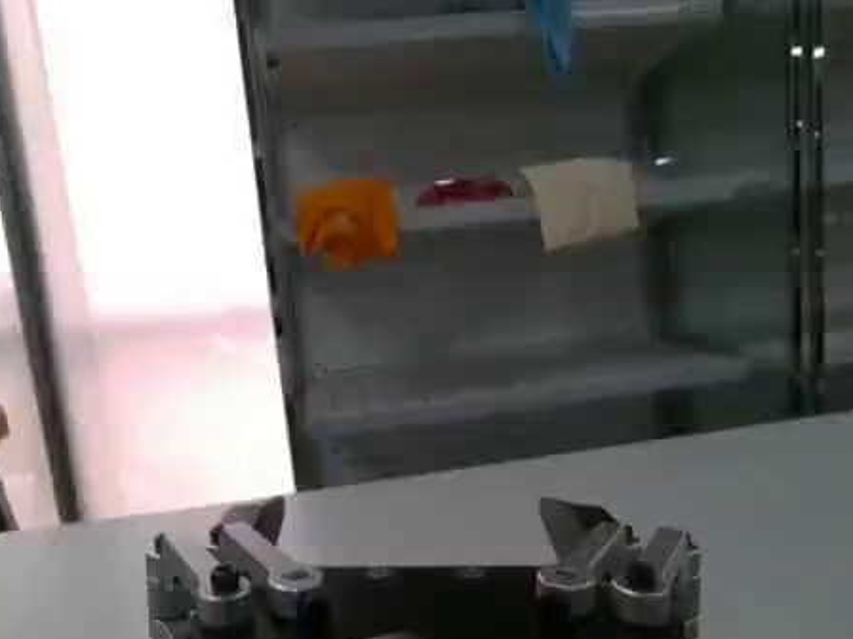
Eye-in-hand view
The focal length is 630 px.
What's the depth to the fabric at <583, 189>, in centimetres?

118.0 centimeters

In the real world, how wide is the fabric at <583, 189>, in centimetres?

19.4 centimeters

